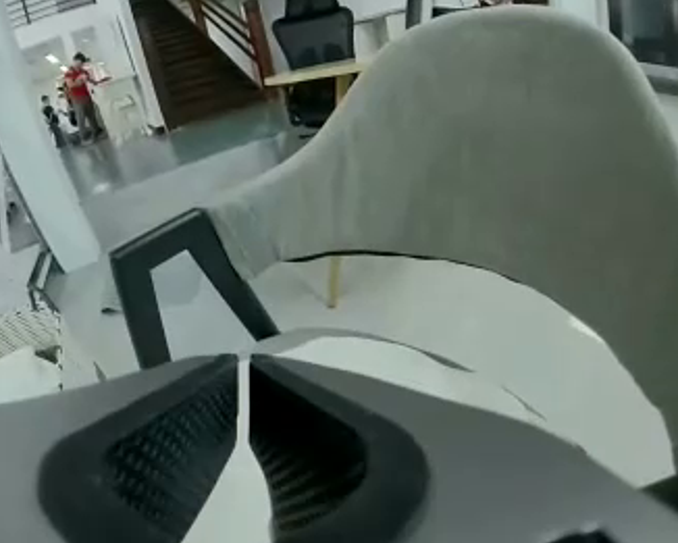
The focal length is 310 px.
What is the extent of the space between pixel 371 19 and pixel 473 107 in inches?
137.42

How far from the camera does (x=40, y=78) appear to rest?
11.835ft

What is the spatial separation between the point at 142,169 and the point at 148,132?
5.696 ft

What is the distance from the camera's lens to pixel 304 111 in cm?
156.5

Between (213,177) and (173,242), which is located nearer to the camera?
(173,242)

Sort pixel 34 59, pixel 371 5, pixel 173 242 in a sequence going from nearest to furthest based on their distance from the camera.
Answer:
1. pixel 173 242
2. pixel 371 5
3. pixel 34 59

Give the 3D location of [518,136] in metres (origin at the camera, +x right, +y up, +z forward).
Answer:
(0.172, 0.115, 0.268)

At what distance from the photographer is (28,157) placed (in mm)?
921

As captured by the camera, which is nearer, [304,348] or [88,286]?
[304,348]

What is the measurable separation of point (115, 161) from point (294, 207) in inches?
102.03

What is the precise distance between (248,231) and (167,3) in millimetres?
6930

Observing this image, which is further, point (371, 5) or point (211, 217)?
point (371, 5)

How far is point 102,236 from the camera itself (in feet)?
4.788

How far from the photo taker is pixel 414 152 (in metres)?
0.330

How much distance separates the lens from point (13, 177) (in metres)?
0.918

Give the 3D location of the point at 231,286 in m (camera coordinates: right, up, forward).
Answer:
(-0.127, -0.020, 0.365)

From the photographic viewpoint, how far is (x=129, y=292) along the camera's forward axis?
262 millimetres

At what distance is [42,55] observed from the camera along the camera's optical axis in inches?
133.94

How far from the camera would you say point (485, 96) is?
273 millimetres

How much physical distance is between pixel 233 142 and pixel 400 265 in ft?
4.638

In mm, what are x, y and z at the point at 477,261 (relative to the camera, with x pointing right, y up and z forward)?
(151, 8, 349)

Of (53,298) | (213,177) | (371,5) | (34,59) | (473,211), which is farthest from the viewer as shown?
(34,59)

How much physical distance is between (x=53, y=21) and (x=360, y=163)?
24.612ft
